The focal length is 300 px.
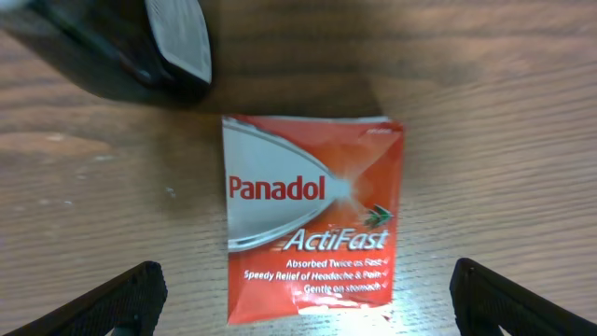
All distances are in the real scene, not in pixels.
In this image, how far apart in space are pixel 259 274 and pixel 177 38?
9.0 cm

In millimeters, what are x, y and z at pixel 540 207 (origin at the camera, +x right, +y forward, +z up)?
(122, 153, -20)

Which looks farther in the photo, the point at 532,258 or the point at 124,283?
the point at 532,258

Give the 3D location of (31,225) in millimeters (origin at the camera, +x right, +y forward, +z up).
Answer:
(-136, 151, -29)

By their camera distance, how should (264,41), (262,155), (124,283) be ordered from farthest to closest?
1. (264,41)
2. (262,155)
3. (124,283)

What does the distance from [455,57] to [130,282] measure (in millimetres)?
160

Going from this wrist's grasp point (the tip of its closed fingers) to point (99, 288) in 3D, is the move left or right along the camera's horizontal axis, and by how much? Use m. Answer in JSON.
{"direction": "left", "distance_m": 0.048}

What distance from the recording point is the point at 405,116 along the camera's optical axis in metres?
0.148

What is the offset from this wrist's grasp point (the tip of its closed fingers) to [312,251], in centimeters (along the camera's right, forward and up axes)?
(0.5, 2.1, 0.2)

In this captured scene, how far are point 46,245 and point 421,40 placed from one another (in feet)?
0.694

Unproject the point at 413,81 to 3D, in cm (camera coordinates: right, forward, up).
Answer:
(5.4, 14.6, 4.2)

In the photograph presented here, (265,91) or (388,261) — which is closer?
(388,261)

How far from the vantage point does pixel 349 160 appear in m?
0.115

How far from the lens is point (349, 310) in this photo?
0.120m

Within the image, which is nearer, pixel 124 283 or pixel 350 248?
pixel 124 283

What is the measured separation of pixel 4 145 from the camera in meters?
0.146

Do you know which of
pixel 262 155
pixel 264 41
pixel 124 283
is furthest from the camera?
pixel 264 41

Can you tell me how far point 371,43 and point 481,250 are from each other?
0.119 metres

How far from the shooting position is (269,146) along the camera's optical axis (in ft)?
0.374

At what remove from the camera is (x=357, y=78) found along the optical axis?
0.145 metres

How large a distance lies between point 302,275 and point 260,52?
10.2cm

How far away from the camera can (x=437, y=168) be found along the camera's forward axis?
0.151 meters

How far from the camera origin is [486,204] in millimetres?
153

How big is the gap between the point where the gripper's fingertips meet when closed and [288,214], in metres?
0.026

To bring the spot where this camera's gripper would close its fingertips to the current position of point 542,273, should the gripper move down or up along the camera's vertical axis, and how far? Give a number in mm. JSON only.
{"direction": "down", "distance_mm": 22}

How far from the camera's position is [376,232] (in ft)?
0.386

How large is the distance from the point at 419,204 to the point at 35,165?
19.1 cm
